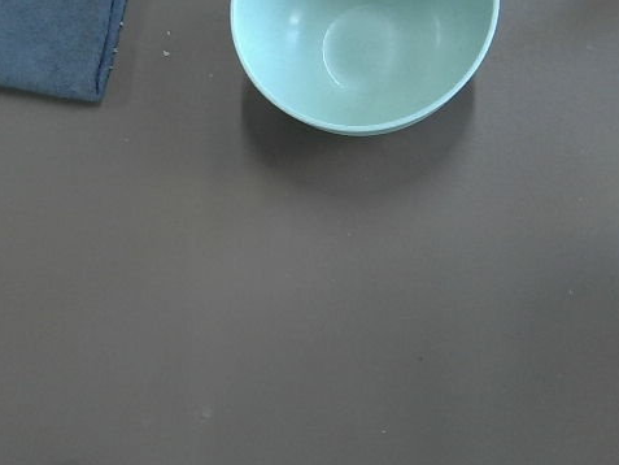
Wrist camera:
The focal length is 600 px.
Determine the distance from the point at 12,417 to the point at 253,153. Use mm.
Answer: 211 mm
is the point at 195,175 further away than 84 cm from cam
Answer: No
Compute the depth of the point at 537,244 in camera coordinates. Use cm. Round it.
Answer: 32 cm
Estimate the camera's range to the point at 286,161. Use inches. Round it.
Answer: 14 in
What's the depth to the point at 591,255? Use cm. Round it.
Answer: 32 cm
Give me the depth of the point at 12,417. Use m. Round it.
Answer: 0.36 m
